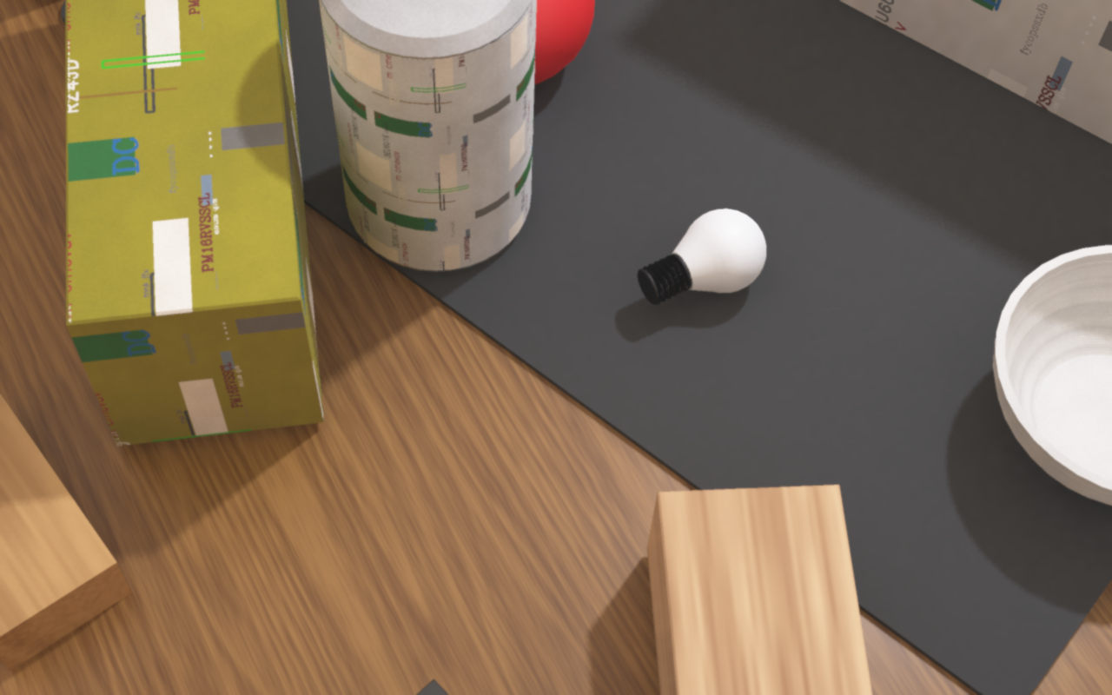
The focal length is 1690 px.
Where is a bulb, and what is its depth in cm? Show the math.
Position in the image: (708, 258)
Endpoints: (654, 262), (766, 244)
Apparent size = √((766 − 654)² + (262 − 244)²) = 113 px
Real size ≈ 3.8 cm
Depth = focal length × real size ÷ apparent size = 1690 × 3.8 ÷ 113 = 56.8 cm
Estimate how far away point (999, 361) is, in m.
0.538
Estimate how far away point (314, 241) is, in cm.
60.2
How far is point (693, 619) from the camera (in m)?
0.485
